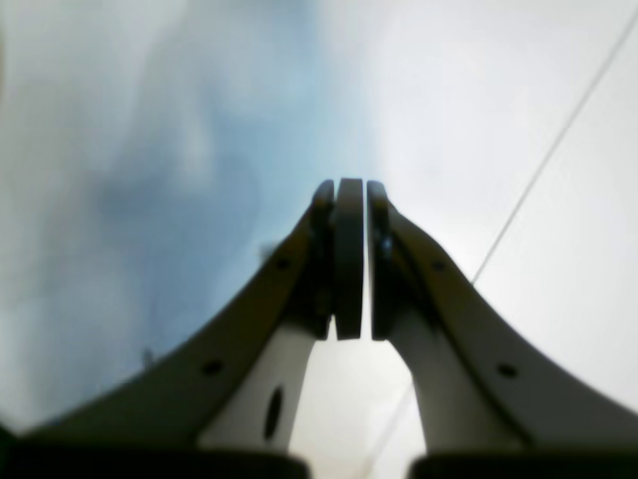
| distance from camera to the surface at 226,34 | 18.4 centimetres |
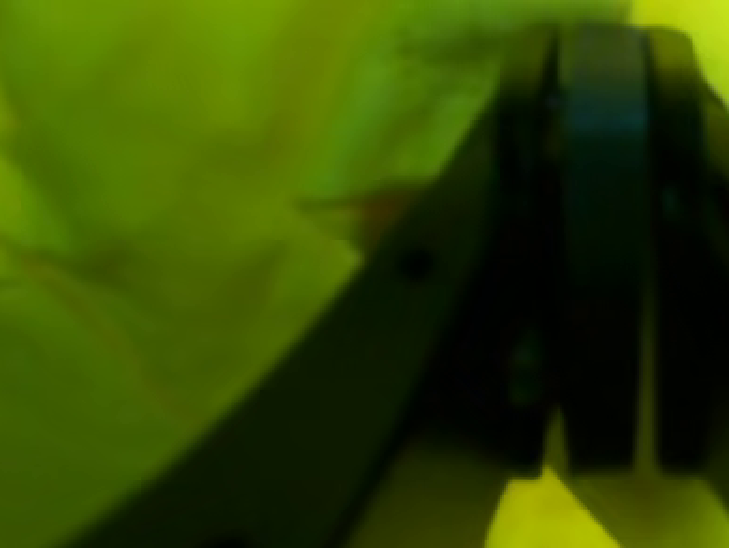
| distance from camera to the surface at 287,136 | 13.5 centimetres |
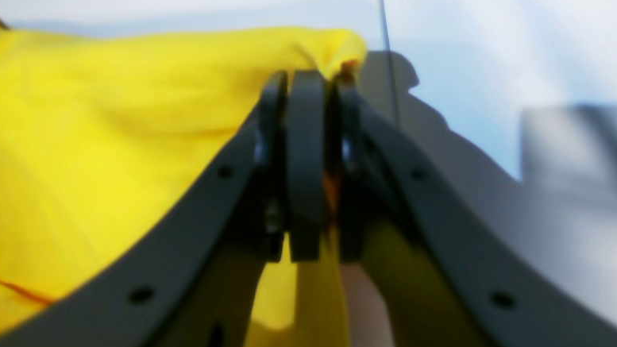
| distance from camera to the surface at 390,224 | 7.9 centimetres |
